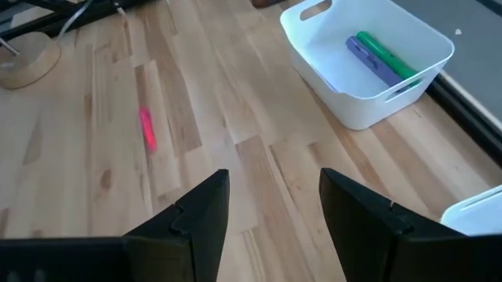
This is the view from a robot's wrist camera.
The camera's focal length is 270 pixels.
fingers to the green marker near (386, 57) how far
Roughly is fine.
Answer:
Around 35 cm.
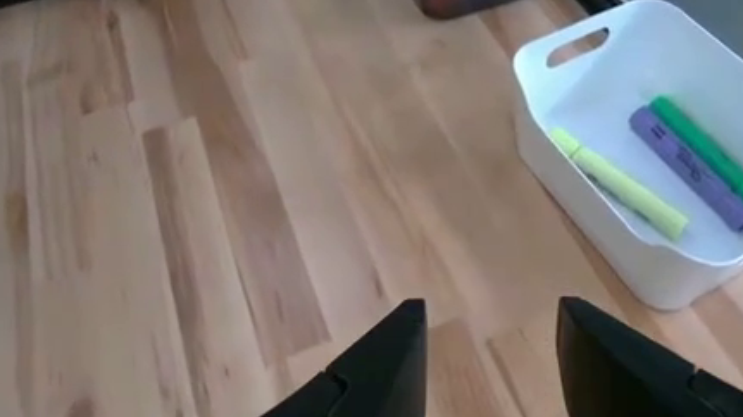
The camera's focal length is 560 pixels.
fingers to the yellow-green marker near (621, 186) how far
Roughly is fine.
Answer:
Around 31 cm.
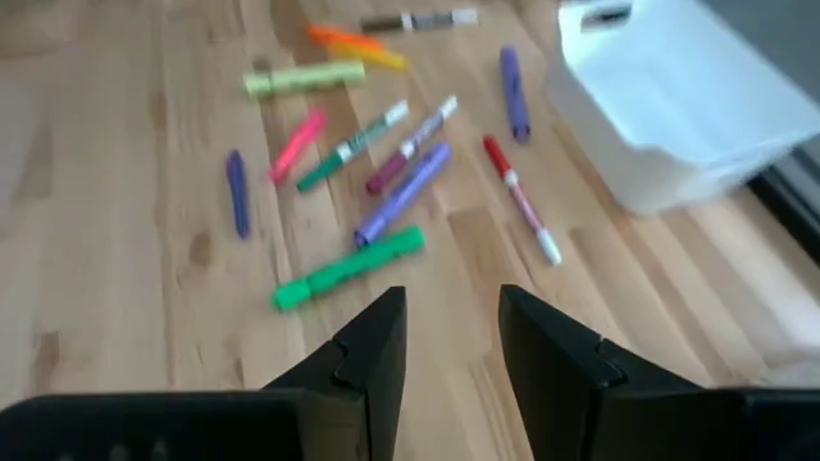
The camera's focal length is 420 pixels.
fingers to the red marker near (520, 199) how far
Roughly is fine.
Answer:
Around 26 cm.
